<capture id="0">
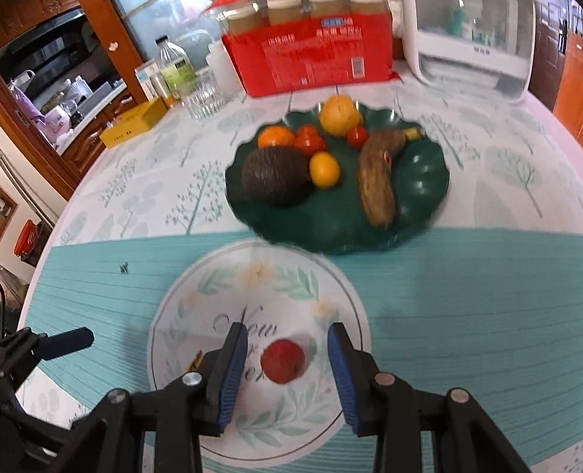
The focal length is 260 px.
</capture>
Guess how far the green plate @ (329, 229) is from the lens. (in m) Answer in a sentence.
I'd estimate 0.236m.

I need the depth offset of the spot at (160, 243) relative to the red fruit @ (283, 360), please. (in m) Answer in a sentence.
It's 0.128m deeper.

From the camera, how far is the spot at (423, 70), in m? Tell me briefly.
Estimated at 0.367m.

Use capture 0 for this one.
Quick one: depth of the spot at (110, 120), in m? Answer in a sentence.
The depth is 1.266m.

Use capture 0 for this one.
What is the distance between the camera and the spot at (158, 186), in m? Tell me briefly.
Close to 0.359m.

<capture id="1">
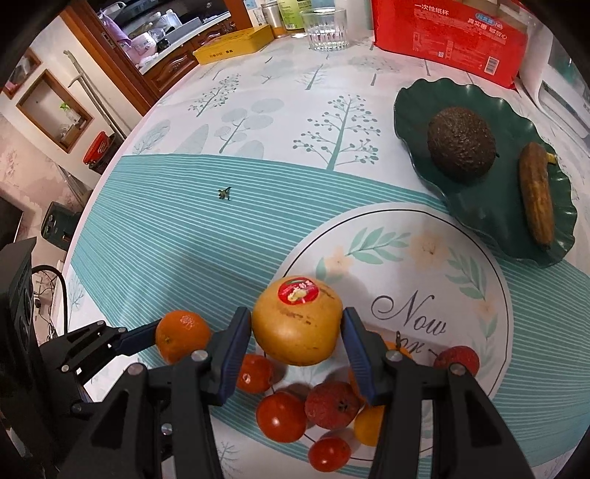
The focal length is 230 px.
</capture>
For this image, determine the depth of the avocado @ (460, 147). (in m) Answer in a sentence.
Its depth is about 0.117m.

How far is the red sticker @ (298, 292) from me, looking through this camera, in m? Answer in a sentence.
It's about 0.109m away.

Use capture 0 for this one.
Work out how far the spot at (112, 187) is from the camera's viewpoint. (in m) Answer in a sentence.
The camera is 0.411m from the spot at (112, 187).

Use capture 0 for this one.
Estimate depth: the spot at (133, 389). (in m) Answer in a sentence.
It's roughly 0.188m from the lens.

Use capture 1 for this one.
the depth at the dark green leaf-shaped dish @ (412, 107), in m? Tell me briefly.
Maybe 0.170m.

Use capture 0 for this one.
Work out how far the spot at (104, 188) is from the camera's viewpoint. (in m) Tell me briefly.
Maybe 0.423m.

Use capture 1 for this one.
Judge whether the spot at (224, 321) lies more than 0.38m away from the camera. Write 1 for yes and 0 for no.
0

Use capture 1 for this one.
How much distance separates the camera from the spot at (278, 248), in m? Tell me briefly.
Estimated at 0.174m.

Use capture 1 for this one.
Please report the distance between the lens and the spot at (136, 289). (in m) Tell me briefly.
About 0.195m.

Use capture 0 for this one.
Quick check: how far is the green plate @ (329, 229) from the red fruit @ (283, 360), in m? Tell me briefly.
approx 0.125m

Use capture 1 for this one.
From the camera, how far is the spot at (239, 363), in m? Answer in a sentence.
That's 0.087m.

